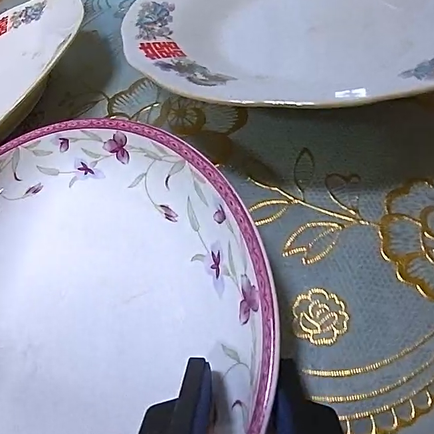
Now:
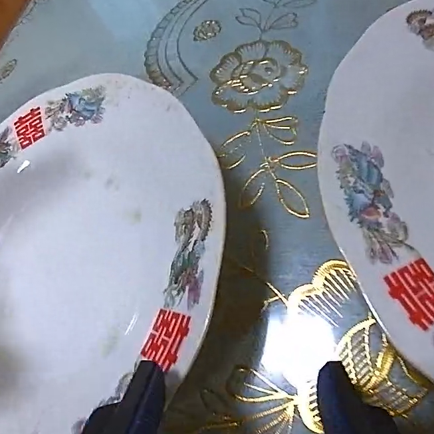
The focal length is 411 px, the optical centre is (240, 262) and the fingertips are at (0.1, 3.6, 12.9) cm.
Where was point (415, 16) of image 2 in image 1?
out of view
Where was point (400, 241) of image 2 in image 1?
[162, 34]
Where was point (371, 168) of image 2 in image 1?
[163, 10]
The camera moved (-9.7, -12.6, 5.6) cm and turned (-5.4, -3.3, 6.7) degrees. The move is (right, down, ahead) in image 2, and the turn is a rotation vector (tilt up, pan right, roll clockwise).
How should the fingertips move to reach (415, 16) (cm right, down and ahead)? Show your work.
Match in image 1: out of view, so can't triangulate
Estimated depth ≈ 15.0 cm
Right of the camera ≈ 8.0 cm
Down from the camera ≈ -11.2 cm
From the fingertips = (right, down, depth) - fingertips = (8.0, -11.2, 15.0) - (0.1, 3.6, 12.9) = (7.9, -14.8, 2.1) cm
Between the fingers? no
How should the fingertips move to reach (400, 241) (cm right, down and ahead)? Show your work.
Match in image 1: (162, 34)
Lens distortion: too large to triangulate
Estimated depth ≈ 12.4 cm
Right of the camera ≈ 5.1 cm
Down from the camera ≈ -0.7 cm
From the fingertips = (right, down, depth) - fingertips = (5.1, -0.7, 12.4) - (0.1, 3.6, 12.9) = (5.0, -4.3, -0.5) cm
Between the fingers? no
